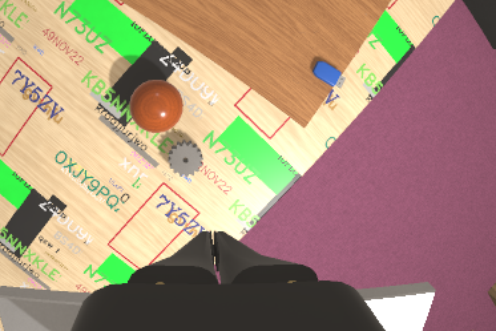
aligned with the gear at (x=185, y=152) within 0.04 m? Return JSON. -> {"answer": true}
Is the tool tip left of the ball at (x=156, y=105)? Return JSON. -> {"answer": false}
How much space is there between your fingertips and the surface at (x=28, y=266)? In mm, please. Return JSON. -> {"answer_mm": 400}
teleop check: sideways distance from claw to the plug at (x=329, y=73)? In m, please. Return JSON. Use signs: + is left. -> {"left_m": -0.152}
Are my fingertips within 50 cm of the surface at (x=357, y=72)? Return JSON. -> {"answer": true}
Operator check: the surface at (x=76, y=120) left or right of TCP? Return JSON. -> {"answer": "left"}
